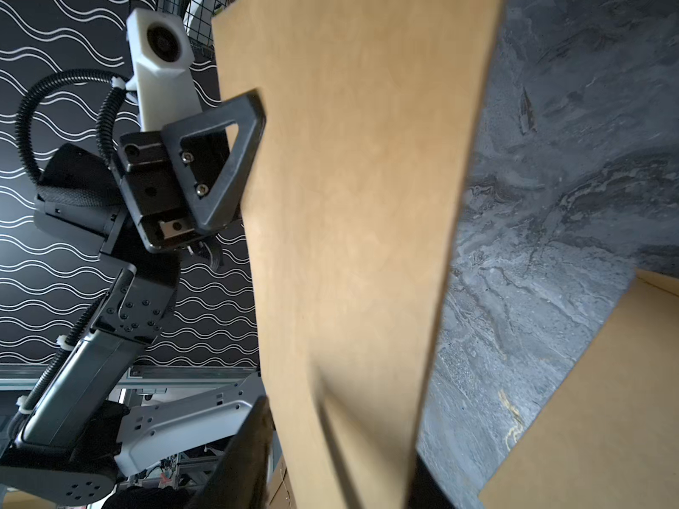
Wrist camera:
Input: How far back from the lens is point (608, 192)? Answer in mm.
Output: Somewhere near 249 mm.
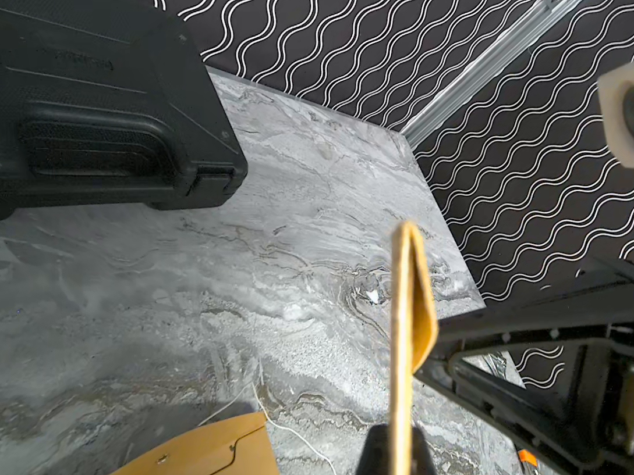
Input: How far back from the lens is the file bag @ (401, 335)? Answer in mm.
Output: Somewhere near 80 mm.
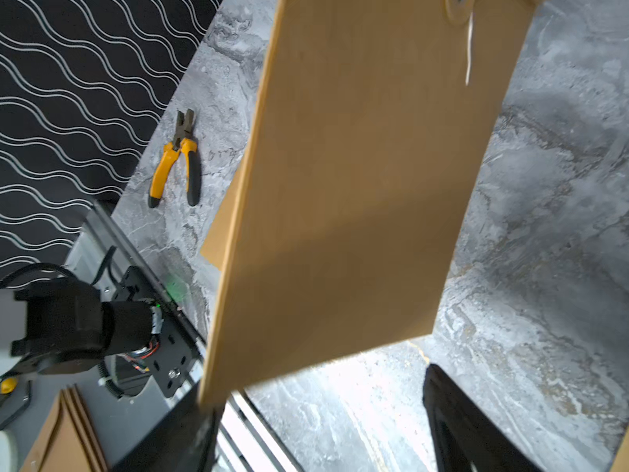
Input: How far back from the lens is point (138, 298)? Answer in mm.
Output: Somewhere near 417 mm.
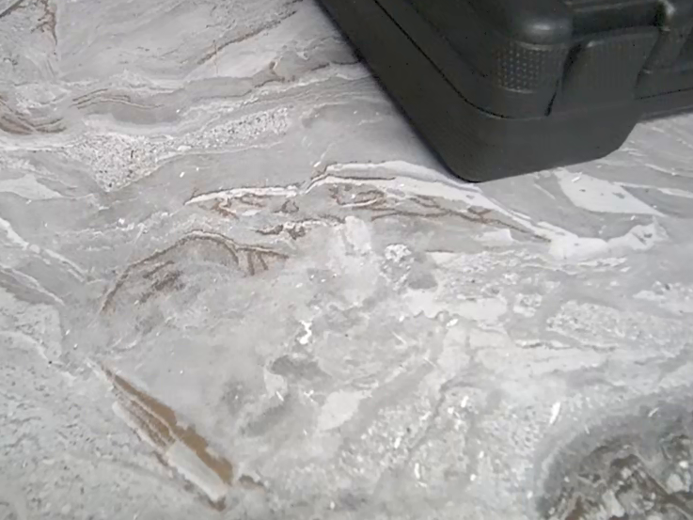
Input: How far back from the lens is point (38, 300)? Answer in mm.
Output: Somewhere near 186 mm.
